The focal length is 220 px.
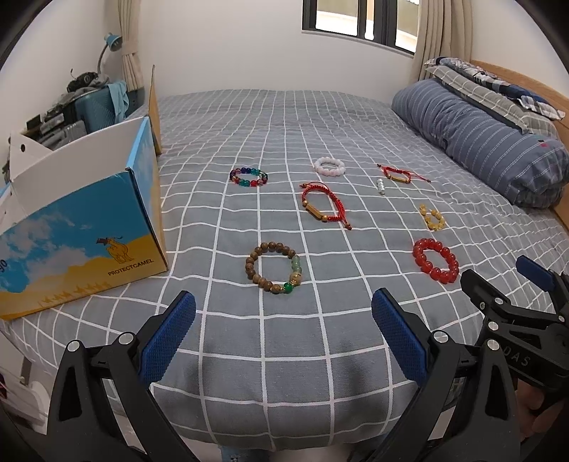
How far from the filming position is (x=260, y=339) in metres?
0.156

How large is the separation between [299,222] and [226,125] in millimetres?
559

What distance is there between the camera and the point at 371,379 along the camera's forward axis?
128 millimetres

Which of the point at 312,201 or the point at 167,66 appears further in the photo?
the point at 167,66

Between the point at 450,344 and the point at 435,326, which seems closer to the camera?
the point at 450,344

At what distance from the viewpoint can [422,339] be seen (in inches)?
2.50

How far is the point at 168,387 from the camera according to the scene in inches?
4.68

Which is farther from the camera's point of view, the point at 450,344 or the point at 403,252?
the point at 403,252

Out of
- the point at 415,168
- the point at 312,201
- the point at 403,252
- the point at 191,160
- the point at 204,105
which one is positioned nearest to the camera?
the point at 403,252

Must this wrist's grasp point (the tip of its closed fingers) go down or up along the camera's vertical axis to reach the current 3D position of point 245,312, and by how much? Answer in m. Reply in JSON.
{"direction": "down", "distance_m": 0.032}

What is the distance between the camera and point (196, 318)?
0.164 m

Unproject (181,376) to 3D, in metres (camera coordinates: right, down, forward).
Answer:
(-0.077, 0.109, 0.127)

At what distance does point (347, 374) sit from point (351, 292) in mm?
77

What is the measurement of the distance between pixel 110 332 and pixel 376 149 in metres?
0.654

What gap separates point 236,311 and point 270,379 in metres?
0.064

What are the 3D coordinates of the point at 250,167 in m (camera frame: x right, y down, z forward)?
(-0.059, -0.119, 0.382)

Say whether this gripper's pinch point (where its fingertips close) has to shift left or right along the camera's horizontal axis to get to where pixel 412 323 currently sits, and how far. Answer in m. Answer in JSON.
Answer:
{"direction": "right", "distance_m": 0.054}

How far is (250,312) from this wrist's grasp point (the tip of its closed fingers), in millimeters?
61

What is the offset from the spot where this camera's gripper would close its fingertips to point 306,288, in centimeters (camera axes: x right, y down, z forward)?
(2.1, 1.6, 6.3)

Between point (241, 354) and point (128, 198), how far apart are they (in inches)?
5.88

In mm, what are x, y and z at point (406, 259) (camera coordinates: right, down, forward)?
(146, 31, 227)

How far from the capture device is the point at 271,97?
0.946m

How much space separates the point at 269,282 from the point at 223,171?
0.814ft

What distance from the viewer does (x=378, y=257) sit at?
0.227 metres

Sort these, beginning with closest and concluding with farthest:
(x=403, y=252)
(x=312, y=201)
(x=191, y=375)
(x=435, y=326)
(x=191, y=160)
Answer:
(x=191, y=375), (x=435, y=326), (x=403, y=252), (x=312, y=201), (x=191, y=160)

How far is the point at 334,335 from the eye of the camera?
157 mm

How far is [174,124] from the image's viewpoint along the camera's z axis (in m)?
0.709
